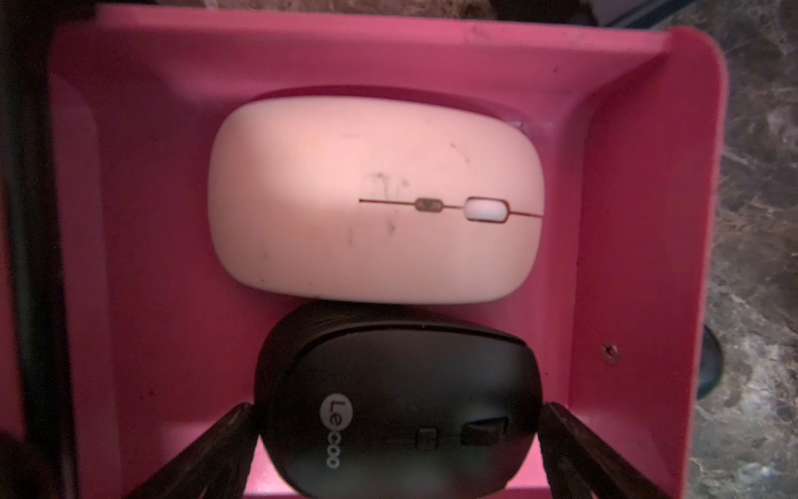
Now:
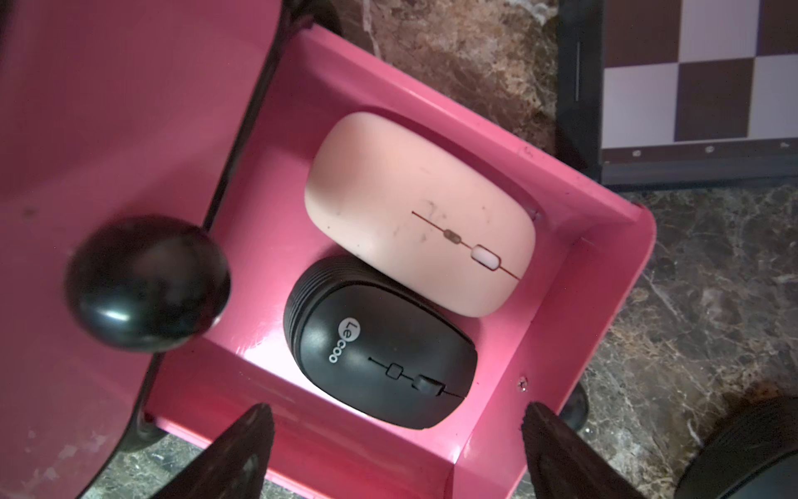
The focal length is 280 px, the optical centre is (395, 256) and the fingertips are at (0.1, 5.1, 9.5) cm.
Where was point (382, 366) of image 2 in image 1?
[406, 440]
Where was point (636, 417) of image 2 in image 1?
[756, 312]
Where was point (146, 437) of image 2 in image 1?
out of view
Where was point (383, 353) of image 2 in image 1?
[399, 421]
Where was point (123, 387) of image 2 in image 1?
out of view
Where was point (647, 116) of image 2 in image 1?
out of view
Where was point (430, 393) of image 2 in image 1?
[493, 438]
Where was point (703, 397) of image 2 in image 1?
out of view
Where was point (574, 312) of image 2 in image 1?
[633, 222]
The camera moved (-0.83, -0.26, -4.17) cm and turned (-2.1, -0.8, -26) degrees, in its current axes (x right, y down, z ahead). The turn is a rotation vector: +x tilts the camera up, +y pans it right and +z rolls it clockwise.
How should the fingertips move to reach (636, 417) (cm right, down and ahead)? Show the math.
Match in image 1: (756, 312)
Lens distortion: small
With the camera's turn undone = (756, 312) rotated by (2.1, 0.8, 26) degrees = (701, 456)
Disparity in x = 701 - 636 = 65 px
Pixels from centre = 701 - 395 = 306 px
Depth = (focal length * move right - pixels from centre * move ahead) / disparity = (280 * (-0.83) - 306 * (-4.17)) / 65 = (-232.4 - (-1276.02)) / 65 = 1043.62 / 65 = 16.1 cm
Right of the camera: about 14.0 cm
Down from the camera: about 8.6 cm
Offset = (right, down, depth) - fingertips = (14.0, 8.6, 16.1) - (0.1, 5.1, 9.5) = (13.9, 3.5, 6.6) cm
Would the fingertips close on that exact spot? no
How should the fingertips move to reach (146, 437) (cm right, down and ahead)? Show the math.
Match in image 1: out of view, so can't triangulate
Depth: about 12.4 cm
Right of the camera: about -11.1 cm
Down from the camera: about 7.5 cm
Offset = (right, down, depth) - fingertips = (-11.1, 7.5, 12.4) - (0.1, 5.1, 9.5) = (-11.2, 2.4, 2.9) cm
Would the fingertips close on that exact spot? no
